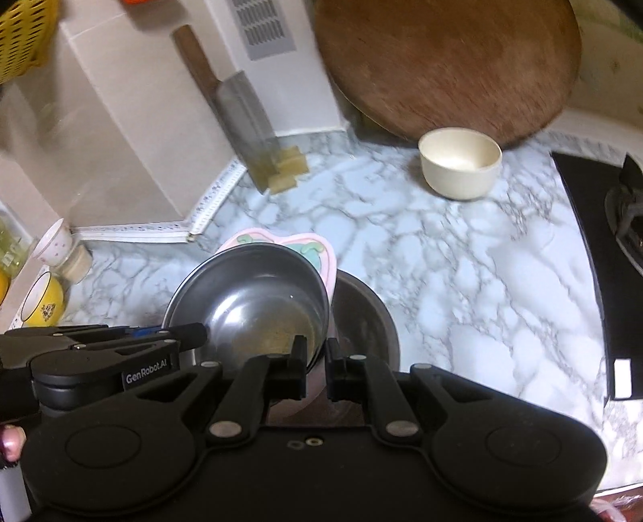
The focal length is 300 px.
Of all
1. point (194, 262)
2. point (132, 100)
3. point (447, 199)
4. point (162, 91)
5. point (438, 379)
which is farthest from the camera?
point (194, 262)

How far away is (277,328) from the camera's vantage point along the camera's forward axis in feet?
0.639

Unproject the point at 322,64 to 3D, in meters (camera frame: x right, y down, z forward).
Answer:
(0.010, -0.301, 0.356)

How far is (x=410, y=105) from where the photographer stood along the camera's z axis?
36.8 cm

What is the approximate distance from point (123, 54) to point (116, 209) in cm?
24.9

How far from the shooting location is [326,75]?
1.215 ft

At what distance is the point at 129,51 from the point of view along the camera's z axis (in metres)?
0.217

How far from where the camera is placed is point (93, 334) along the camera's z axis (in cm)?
15.2

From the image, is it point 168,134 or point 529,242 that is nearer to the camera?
point 529,242

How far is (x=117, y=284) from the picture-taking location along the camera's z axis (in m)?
0.454

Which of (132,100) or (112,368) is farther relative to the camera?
(132,100)

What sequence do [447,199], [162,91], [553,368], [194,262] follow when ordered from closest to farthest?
[553,368], [162,91], [447,199], [194,262]

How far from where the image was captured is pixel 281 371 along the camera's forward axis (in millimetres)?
99

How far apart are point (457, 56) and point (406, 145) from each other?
19.0cm

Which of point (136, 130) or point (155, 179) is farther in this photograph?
point (155, 179)

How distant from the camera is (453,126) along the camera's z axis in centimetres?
37.4

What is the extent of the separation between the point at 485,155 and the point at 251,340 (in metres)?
0.375

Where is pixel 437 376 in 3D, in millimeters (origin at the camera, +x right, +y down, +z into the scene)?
(37, 32, 82)

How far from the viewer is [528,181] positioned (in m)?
0.337

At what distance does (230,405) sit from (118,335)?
0.148m

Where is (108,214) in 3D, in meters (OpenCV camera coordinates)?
(-0.351, -0.099, 0.413)

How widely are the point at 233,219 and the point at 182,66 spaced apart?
0.788ft

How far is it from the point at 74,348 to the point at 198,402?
0.103m
